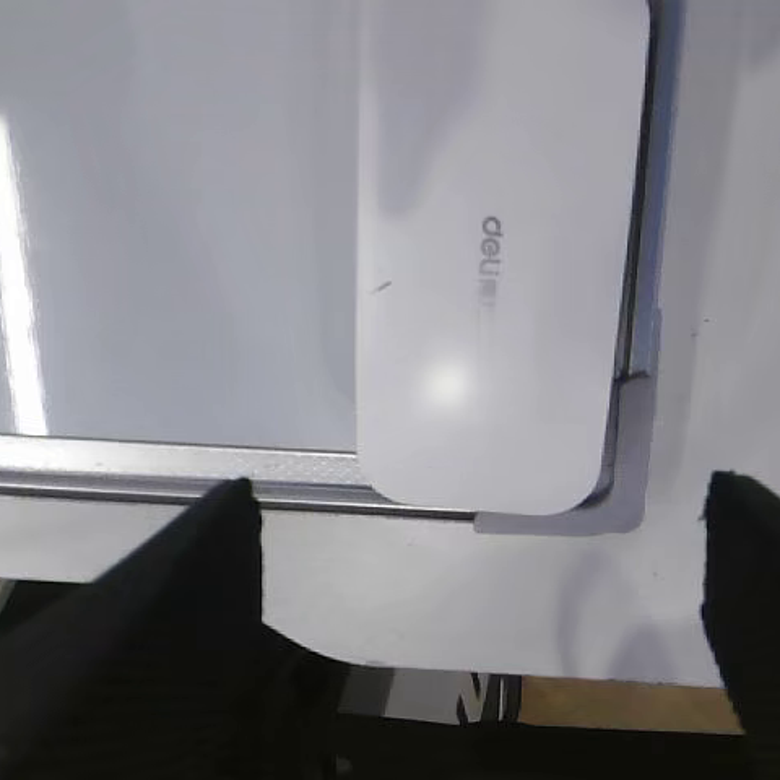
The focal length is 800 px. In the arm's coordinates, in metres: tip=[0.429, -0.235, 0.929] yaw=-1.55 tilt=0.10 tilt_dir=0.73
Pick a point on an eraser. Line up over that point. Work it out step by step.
Eraser: at (499, 244)
Where the gripper would land: (493, 363)
Gap right in the picture: about 0.001 m
Gap up in the picture: about 0.028 m
Picture right, in the arm's axes = (cos(yaw), sin(yaw)) = (cos(-1.55), sin(-1.55)) = (0.021, -1.000)
Picture up, in the arm's axes = (-sin(yaw), cos(yaw)) = (1.000, 0.021)
Move = gap right * picture right + gap up * picture up = 0.001 * (0.021, -1.000) + 0.028 * (1.000, 0.021) = (0.028, 0.000) m
Target = tip + move = (0.429, -0.235) + (0.028, 0.000) = (0.457, -0.235) m
Distance to move = sqrt(0.028^2 + 0.000^2) = 0.028 m
Lined up before moving (within 0.02 m)? 0.028 >= 0.02, so no
